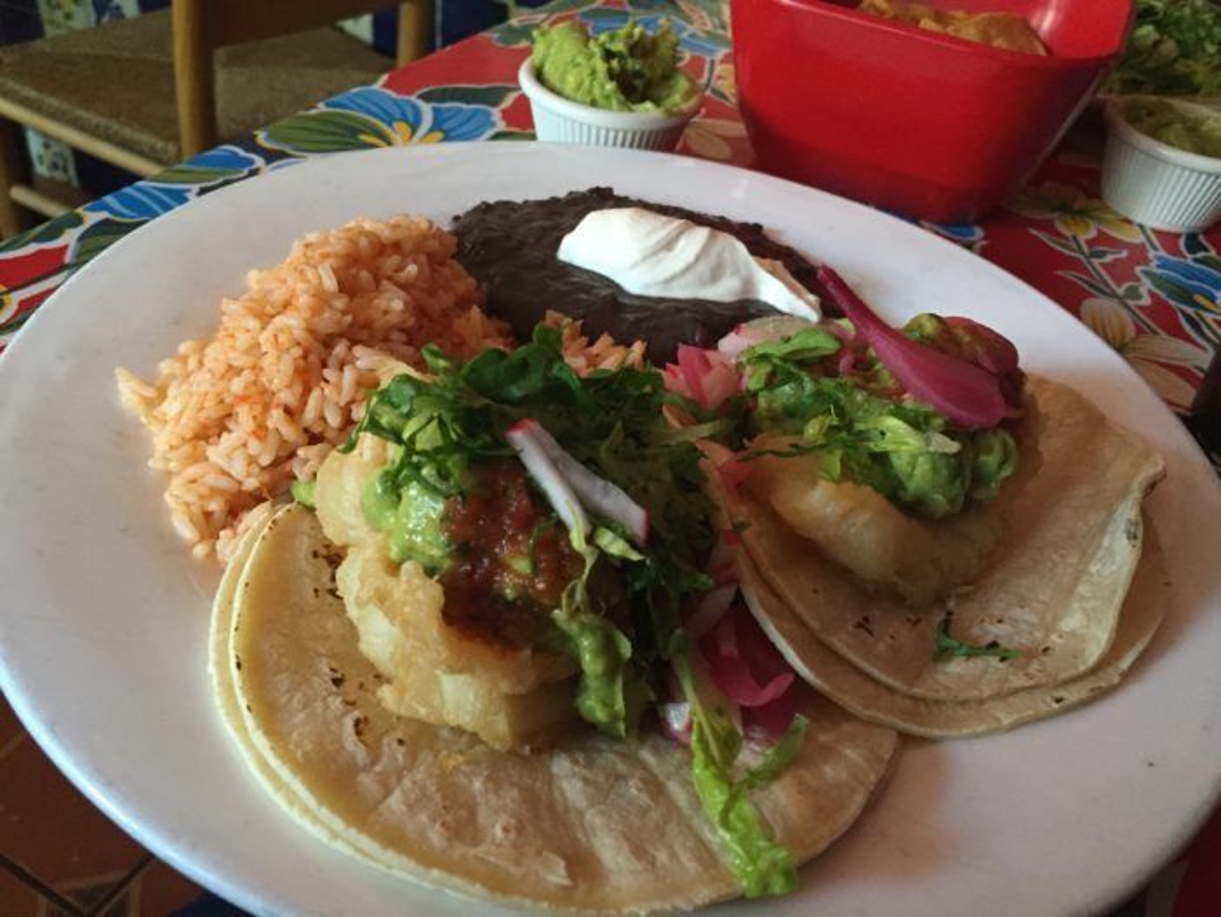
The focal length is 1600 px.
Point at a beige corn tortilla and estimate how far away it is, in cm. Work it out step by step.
Location: (1016, 583)
Edges: (814, 632), (1162, 472)
Apparent span = √((1162 - 814)² + (632 - 472)²) = 383 px
True span ≈ 9.5 cm
Depth = focal length · true span / apparent span = 1600 · 9.5 / 383 = 39.7 cm
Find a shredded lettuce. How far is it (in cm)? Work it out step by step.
Location: (590, 437)
Edges: (427, 350), (677, 625)
Apparent span = √((677 - 427)² + (625 - 350)²) = 372 px
True span ≈ 8.2 cm
Depth = focal length · true span / apparent span = 1600 · 8.2 / 372 = 35.3 cm
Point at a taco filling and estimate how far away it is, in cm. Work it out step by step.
Location: (559, 576)
Edges: (371, 399), (793, 858)
Apparent span = √((793 - 371)² + (858 - 399)²) = 624 px
True span ≈ 13.6 cm
Depth = focal length · true span / apparent span = 1600 · 13.6 / 624 = 34.9 cm
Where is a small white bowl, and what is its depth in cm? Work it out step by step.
Location: (600, 119)
Edges: (531, 107), (680, 134)
Apparent span = √((680 - 531)² + (134 - 107)²) = 151 px
True span ≈ 5.3 cm
Depth = focal length · true span / apparent span = 1600 · 5.3 / 151 = 56.2 cm
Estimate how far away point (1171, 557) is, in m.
0.41
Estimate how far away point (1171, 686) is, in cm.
37.7
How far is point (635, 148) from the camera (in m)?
0.56
